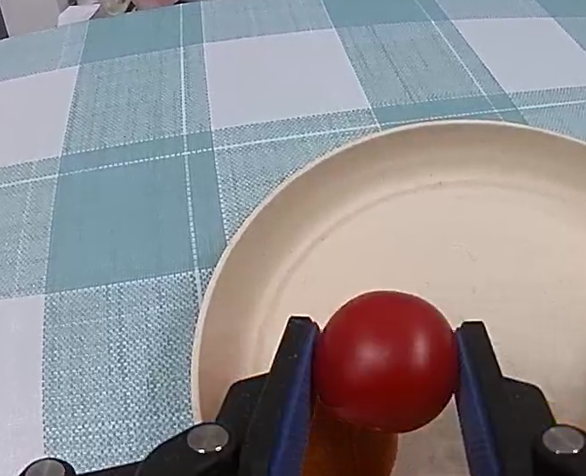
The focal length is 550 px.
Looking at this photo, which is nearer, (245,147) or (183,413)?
(183,413)

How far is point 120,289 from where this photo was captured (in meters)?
0.20

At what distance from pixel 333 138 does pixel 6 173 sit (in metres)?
0.16

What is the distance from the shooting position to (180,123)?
249 mm

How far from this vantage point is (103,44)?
11.64 inches

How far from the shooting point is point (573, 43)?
0.29m

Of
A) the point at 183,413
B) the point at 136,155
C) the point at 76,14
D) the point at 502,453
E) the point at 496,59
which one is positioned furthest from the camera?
the point at 76,14

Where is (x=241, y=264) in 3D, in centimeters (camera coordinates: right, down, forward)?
(-1.6, 0.8, 17.1)

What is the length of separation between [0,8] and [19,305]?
100.7 cm

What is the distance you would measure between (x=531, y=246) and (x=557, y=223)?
0.056ft

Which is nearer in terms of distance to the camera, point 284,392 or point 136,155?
point 284,392

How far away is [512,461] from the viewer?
7.5 cm

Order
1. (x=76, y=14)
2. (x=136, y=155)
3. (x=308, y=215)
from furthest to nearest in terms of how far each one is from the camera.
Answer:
(x=76, y=14) → (x=136, y=155) → (x=308, y=215)

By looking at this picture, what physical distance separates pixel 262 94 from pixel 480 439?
0.21 metres

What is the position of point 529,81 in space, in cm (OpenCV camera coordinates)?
(12.6, -8.4, 26.6)

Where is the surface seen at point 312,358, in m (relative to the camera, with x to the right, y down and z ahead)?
(0.004, 0.025, 0.113)

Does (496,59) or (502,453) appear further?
(496,59)

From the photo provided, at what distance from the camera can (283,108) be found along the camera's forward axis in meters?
0.25

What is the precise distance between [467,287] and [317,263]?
0.05m

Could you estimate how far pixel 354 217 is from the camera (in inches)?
7.78

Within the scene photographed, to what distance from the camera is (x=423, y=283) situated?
0.607 feet

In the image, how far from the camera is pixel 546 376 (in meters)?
0.16

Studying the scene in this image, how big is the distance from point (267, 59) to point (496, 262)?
0.16 metres
